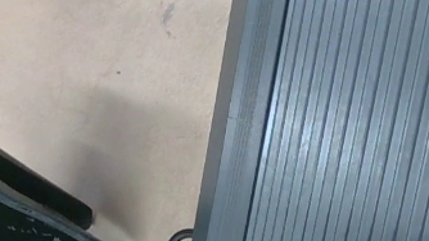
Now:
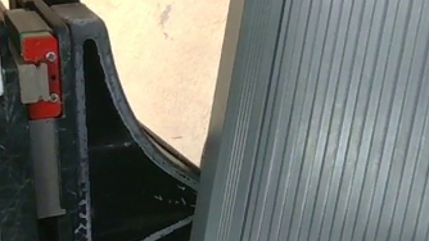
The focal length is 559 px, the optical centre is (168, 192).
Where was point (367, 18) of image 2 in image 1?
[372, 19]
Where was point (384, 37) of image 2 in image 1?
[389, 38]
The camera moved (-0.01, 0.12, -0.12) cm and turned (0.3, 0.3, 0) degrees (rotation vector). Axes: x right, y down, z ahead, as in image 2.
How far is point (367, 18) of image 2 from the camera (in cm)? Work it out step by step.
In image 1: (372, 19)
Lens distortion: small
Without the rotation = (372, 19) rotated by (-0.3, -0.3, 0) degrees = (368, 23)
Parallax in y = 23 - 18 = 5 px, too small to triangulate
Depth by eye: about 11.8 cm
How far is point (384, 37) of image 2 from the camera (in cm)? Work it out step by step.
In image 1: (389, 38)
Lens distortion: small
Without the rotation = (389, 38) rotated by (-0.3, -0.3, 0) degrees = (385, 41)
Parallax in y = 41 - 37 = 4 px, too small to triangulate
Depth by eye: about 11.5 cm
